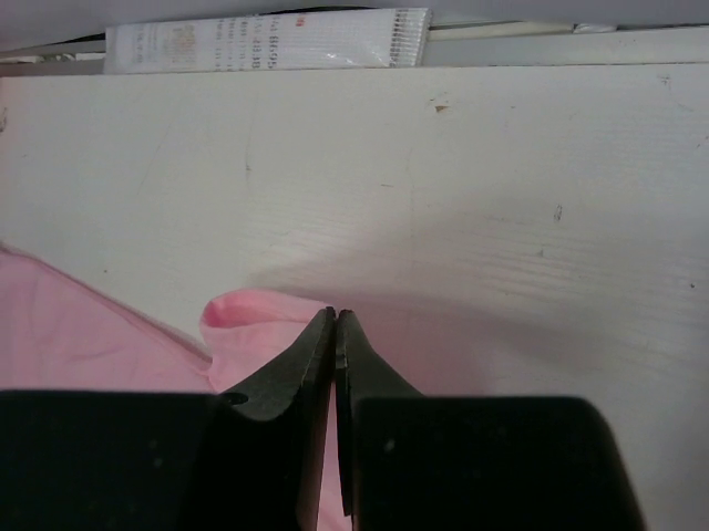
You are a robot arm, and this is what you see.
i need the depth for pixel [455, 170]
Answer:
The camera is 0.219 metres from pixel [455, 170].
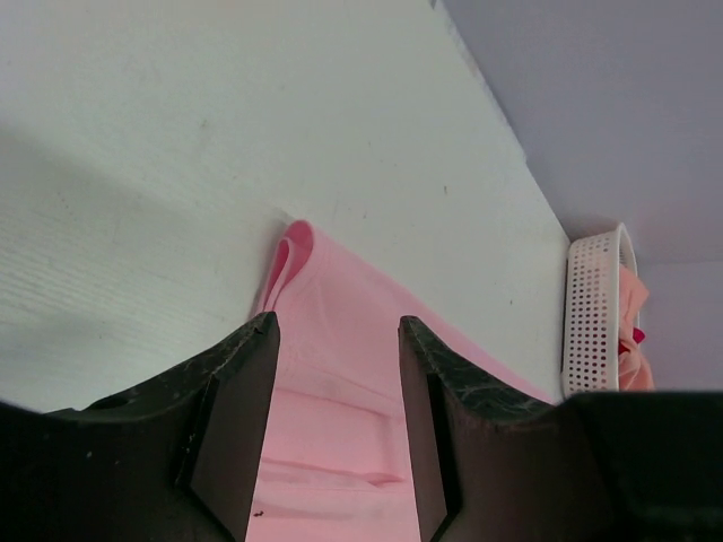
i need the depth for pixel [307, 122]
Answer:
The camera is 0.302 metres from pixel [307, 122].
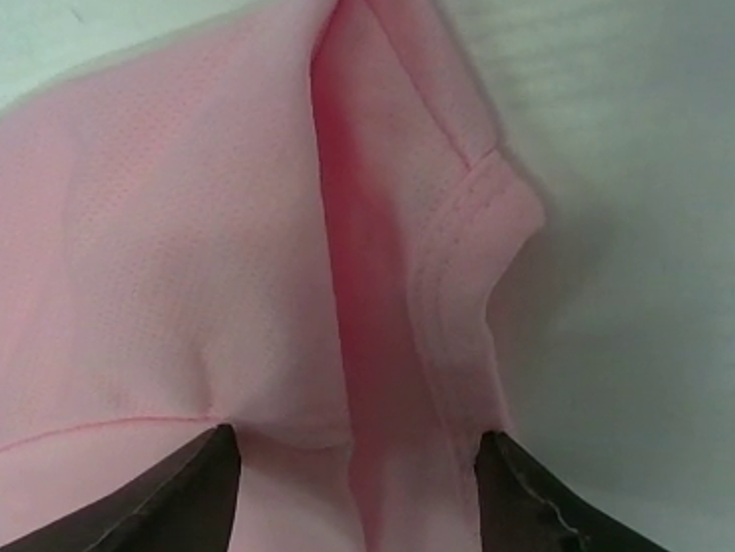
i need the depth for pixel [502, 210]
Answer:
The camera is 0.130 metres from pixel [502, 210].
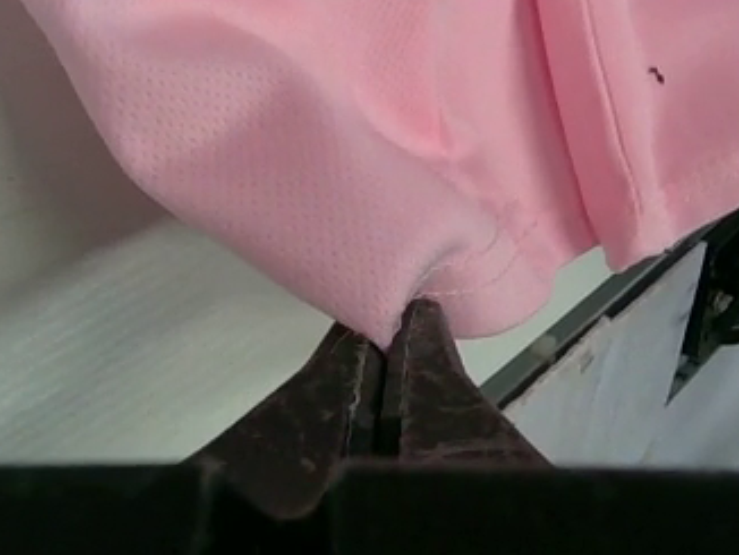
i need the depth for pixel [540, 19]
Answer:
The camera is 0.236 metres from pixel [540, 19].
